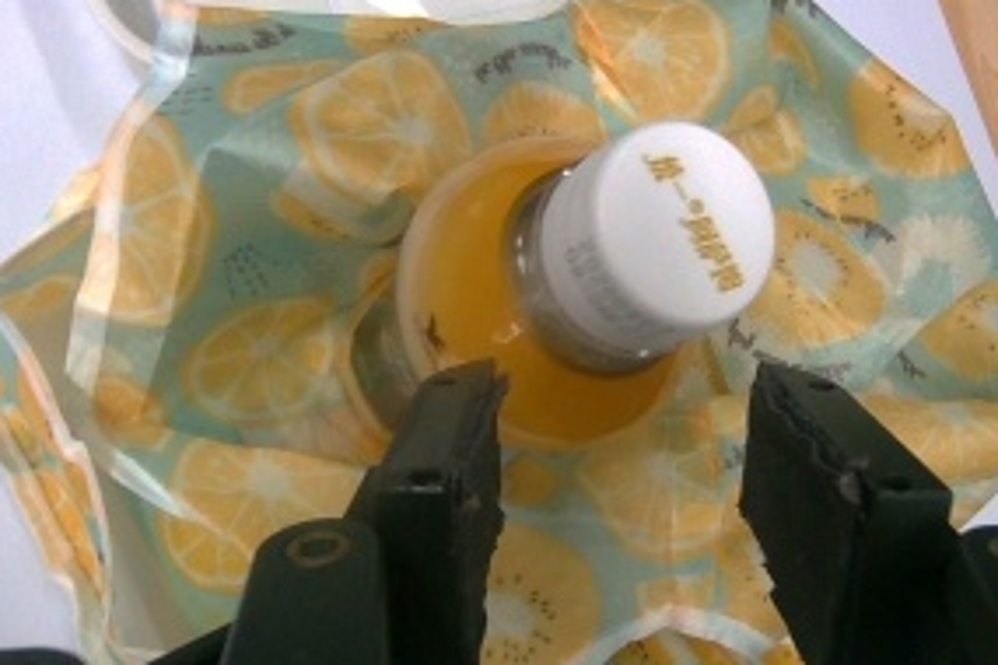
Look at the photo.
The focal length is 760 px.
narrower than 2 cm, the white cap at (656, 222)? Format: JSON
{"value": false}
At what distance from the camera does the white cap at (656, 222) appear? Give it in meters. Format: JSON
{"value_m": 0.10}
